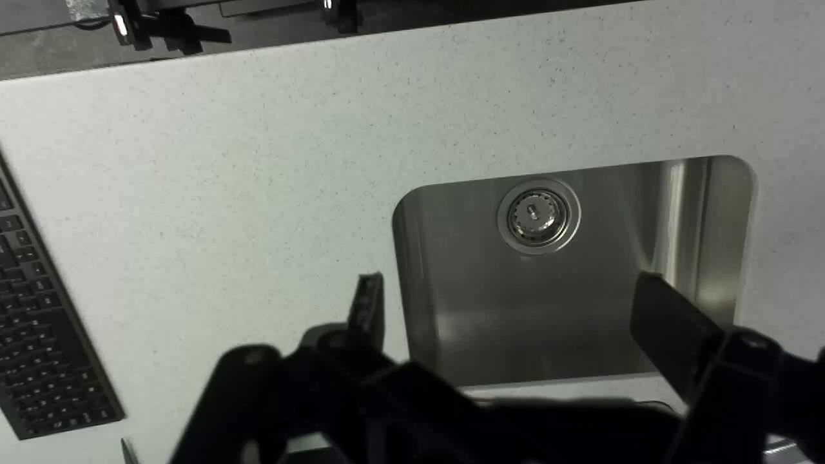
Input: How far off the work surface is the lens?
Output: Around 47.8 cm
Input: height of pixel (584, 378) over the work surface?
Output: Around 0.0 cm
